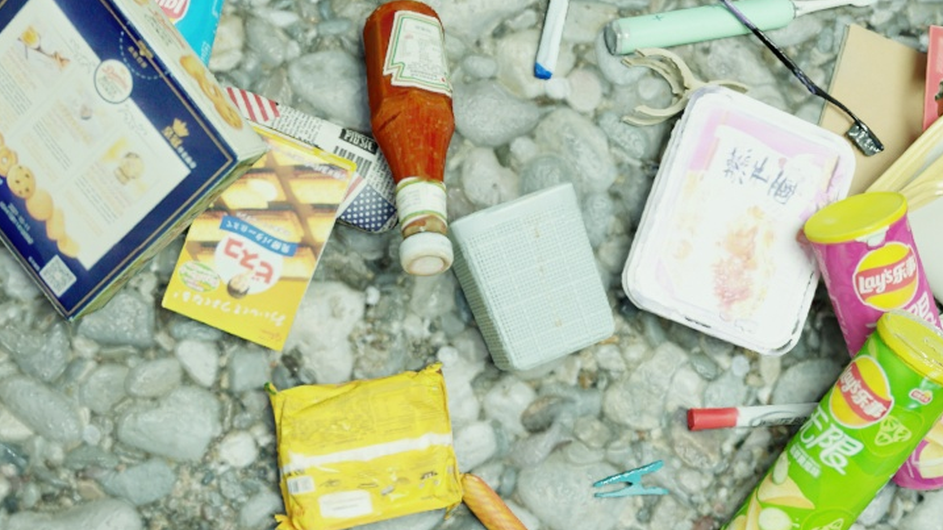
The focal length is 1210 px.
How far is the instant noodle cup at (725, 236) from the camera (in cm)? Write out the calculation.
Edges: (780, 109), (703, 333)
Actual size ≈ 17.4 cm
Apparent size = √((780 − 703)² + (333 − 109)²) = 237 px
Depth = focal length × actual size ÷ apparent size = 1210 × 17.4 ÷ 237 = 88.8 cm
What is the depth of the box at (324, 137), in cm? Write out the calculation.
Edges: (244, 90), (377, 232)
Actual size ≈ 13.8 cm
Apparent size = √((377 − 244)² + (232 − 90)²) = 195 px
Depth = focal length × actual size ÷ apparent size = 1210 × 13.8 ÷ 195 = 85.6 cm
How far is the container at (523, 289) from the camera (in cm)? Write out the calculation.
Edges: (505, 202), (557, 359)
Actual size ≈ 11.6 cm
Apparent size = √((557 − 505)² + (359 − 202)²) = 165 px
Depth = focal length × actual size ÷ apparent size = 1210 × 11.6 ÷ 165 = 85.1 cm
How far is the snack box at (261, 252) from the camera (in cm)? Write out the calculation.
Edges: (304, 143), (217, 328)
Actual size ≈ 13.9 cm
Apparent size = √((304 − 217)² + (328 − 143)²) = 204 px
Depth = focal length × actual size ÷ apparent size = 1210 × 13.9 ÷ 204 = 82.4 cm
